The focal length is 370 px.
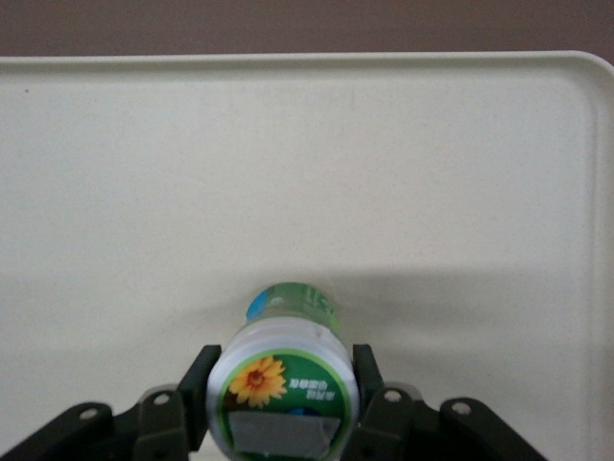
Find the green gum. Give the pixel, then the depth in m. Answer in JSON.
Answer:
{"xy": [286, 370], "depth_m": 0.124}

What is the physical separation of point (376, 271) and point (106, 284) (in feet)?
0.504

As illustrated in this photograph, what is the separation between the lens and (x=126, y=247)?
20.8 centimetres

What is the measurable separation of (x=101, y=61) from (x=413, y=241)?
19.8 centimetres

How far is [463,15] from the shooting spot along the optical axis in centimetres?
20.7

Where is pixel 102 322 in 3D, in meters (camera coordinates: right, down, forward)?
(-0.120, 0.052, 0.210)

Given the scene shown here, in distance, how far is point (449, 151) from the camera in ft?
0.683

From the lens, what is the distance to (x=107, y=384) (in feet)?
0.693

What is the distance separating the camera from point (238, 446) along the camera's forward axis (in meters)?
0.123

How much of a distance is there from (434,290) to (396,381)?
5.7 cm

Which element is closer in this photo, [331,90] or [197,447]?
[197,447]

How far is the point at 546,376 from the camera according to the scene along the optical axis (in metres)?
0.213

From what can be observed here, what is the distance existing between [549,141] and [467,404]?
0.174 metres

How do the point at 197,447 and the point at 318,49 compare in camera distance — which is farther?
the point at 318,49

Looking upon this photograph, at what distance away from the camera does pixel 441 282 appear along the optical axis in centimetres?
21.1

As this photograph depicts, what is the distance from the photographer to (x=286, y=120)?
0.679 ft

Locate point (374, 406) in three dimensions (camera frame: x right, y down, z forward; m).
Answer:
(0.017, 0.048, 0.100)
